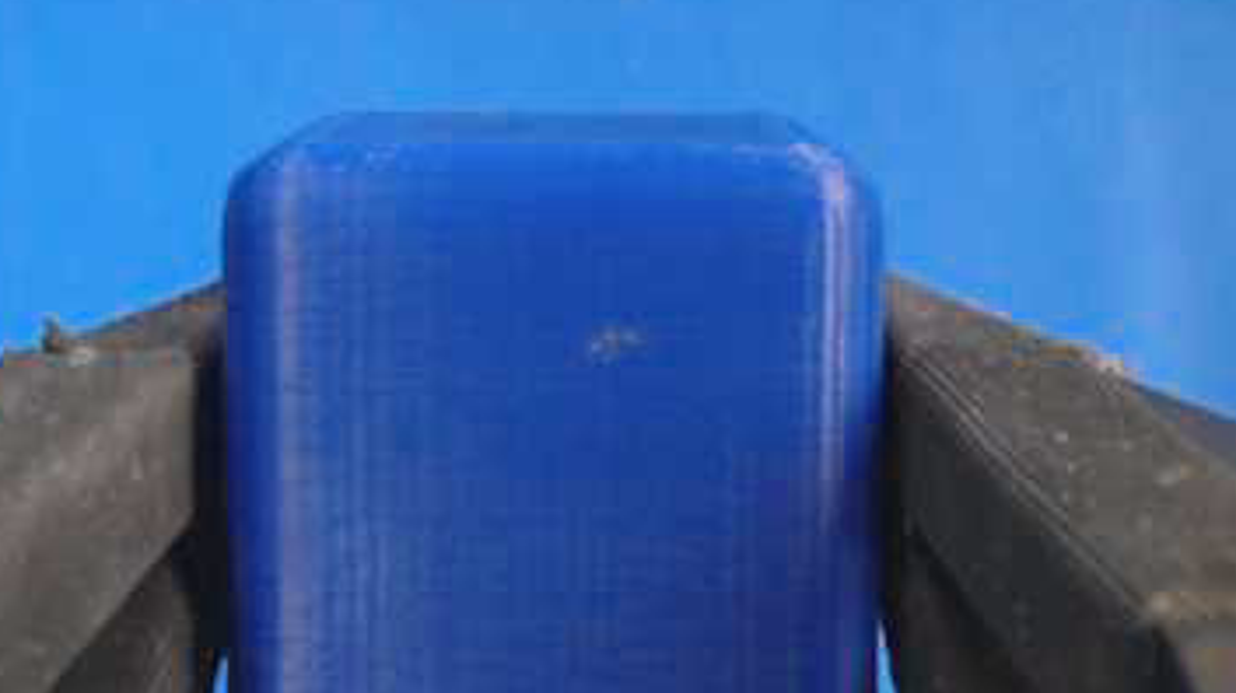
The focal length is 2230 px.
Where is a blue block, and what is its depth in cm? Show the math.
Location: (558, 358)
Endpoints: (229, 455), (873, 455)
Span in pixels = 873 - 229 = 644 px
True span ≈ 4.0 cm
Distance from the camera = focal length · true span / span in pixels = 2230 · 4.0 / 644 = 13.9 cm
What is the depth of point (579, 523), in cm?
13.7
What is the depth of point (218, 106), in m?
0.366
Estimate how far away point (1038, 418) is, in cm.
12.4
